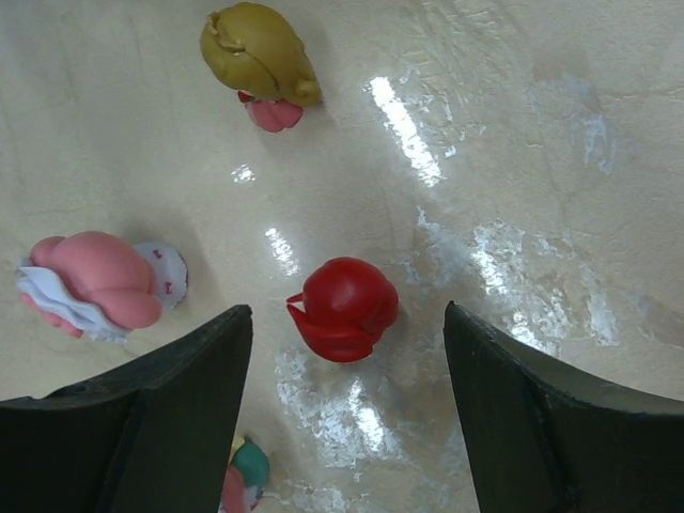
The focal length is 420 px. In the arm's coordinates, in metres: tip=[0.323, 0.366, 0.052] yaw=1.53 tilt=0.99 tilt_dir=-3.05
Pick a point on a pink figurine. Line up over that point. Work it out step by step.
Pink figurine: at (98, 285)
Where the gripper would land: (346, 313)
Error right in the picture ≈ -0.092 m
Error up in the picture ≈ 0.010 m
Picture right, in the arm's axes = (cos(yaw), sin(yaw)) = (cos(1.53), sin(1.53)) = (0.041, 0.999)
Picture up, in the arm's axes = (-sin(yaw), cos(yaw)) = (-0.999, 0.041)
Move = error right × picture right + error up × picture up = -0.092 × (0.041, 0.999) + 0.010 × (-0.999, 0.041) = (-0.014, -0.091) m
Goal = tip + move = (0.323, 0.366) + (-0.014, -0.091) = (0.309, 0.275) m
Length of the move = √((-0.014)² + (-0.091)²) = 0.092 m
Lined up before the move (within 0.02 m)? 0.092 ≥ 0.02, so no
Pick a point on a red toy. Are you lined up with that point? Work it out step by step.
Red toy: at (350, 299)
Where the gripper would land: (346, 313)
Error right in the picture ≈ 0.004 m
Error up in the picture ≈ 0.004 m
Picture right, in the arm's axes = (cos(yaw), sin(yaw)) = (cos(1.53), sin(1.53)) = (0.041, 0.999)
Picture up, in the arm's axes = (-sin(yaw), cos(yaw)) = (-0.999, 0.041)
Move = error right × picture right + error up × picture up = 0.004 × (0.041, 0.999) + 0.004 × (-0.999, 0.041) = (-0.004, 0.004) m
Goal = tip + move = (0.323, 0.366) + (-0.004, 0.004) = (0.319, 0.370) m
Length of the move = √((-0.004)² + 0.004²) = 0.006 m
Lined up (within 0.02 m)? 0.006 < 0.02, so yes
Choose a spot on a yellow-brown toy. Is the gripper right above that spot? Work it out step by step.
Yellow-brown toy: at (252, 50)
Where the gripper would land: (346, 313)
Error right in the picture ≈ -0.031 m
Error up in the picture ≈ 0.094 m
Picture right, in the arm's axes = (cos(yaw), sin(yaw)) = (cos(1.53), sin(1.53)) = (0.041, 0.999)
Picture up, in the arm's axes = (-sin(yaw), cos(yaw)) = (-0.999, 0.041)
Move = error right × picture right + error up × picture up = -0.031 × (0.041, 0.999) + 0.094 × (-0.999, 0.041) = (-0.095, -0.027) m
Goal = tip + move = (0.323, 0.366) + (-0.095, -0.027) = (0.228, 0.339) m
Length of the move = √((-0.095)² + (-0.027)²) = 0.099 m
Lined up (within 0.02 m)? 0.099 ≥ 0.02, so no
